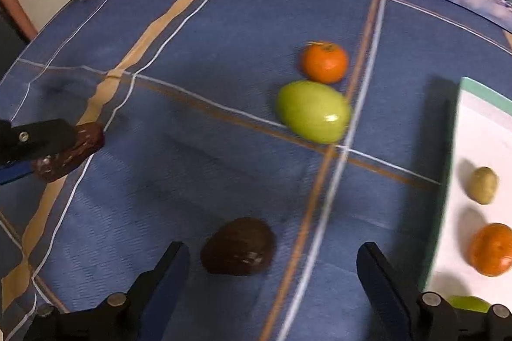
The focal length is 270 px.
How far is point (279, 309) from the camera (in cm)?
14.4
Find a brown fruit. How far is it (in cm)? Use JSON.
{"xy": [239, 246], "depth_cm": 13.4}
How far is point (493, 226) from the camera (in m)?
0.12
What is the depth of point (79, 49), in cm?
27.2
